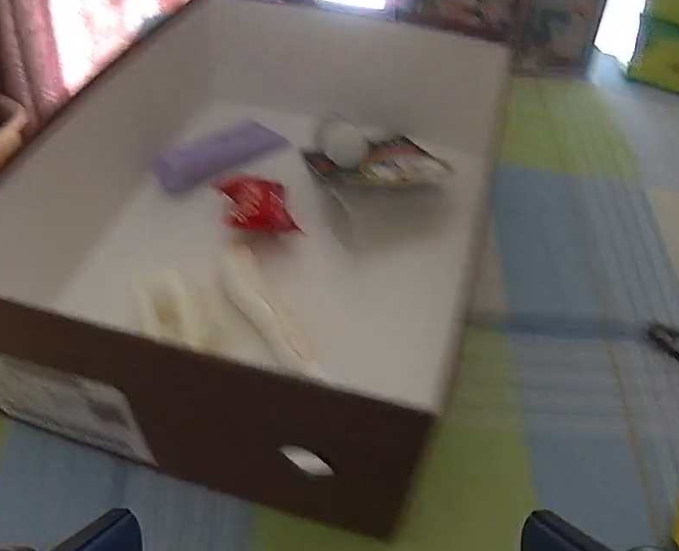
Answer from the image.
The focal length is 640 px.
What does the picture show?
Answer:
An open brown box with a white interior sits on a checkered cloth, holding a purple bar, a small red packet, a white round object, a shiny printed packet and some pale, cream-coloured items.
Which has the larger distance to the camera, the spot at pixel (598,86) or the purple bar at (221,154)? Reply in plain English.
Answer:
Comparing the spot at pixel (598,86) with the purple bar at (221,154), the object at greater depth is the spot at pixel (598,86).
Could you check which is nearer to the camera, the spot at pixel (89,502) or the spot at (256,206)? Reply in plain English.
Answer:
Between the spot at pixel (89,502) and the spot at (256,206), the one more in the foreground is the spot at pixel (89,502).
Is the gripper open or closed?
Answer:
The gripper looks open, with its two dark tips far apart.
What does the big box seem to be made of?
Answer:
It seems to be made of cardboard.
